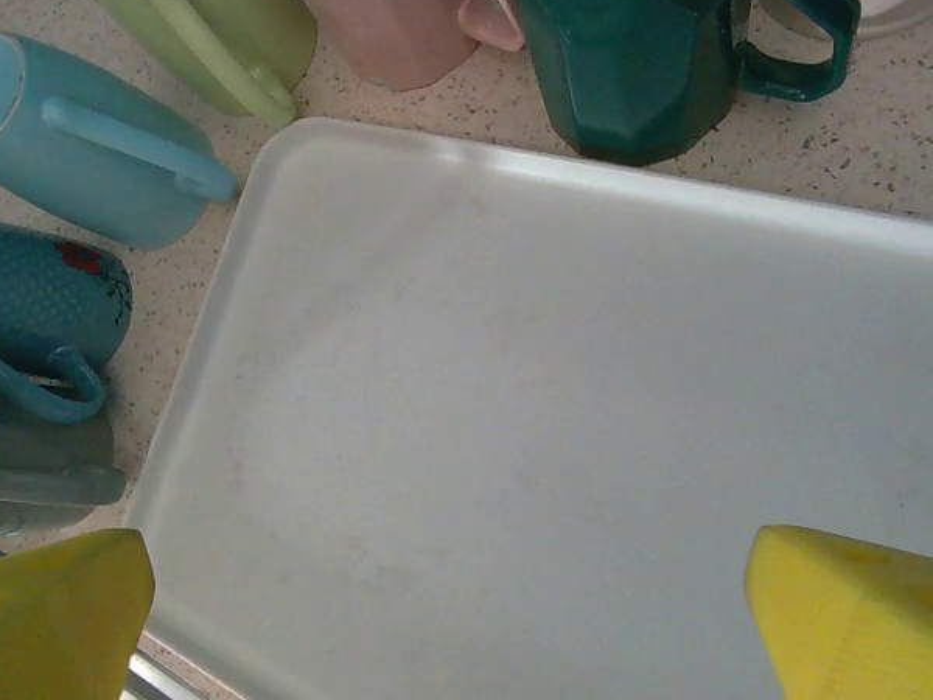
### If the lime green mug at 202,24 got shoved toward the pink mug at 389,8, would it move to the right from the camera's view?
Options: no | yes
yes

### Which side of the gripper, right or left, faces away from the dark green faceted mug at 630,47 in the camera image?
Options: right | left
left

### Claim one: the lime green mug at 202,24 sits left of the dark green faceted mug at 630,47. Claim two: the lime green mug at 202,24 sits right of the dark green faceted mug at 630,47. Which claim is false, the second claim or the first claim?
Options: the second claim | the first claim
the second claim

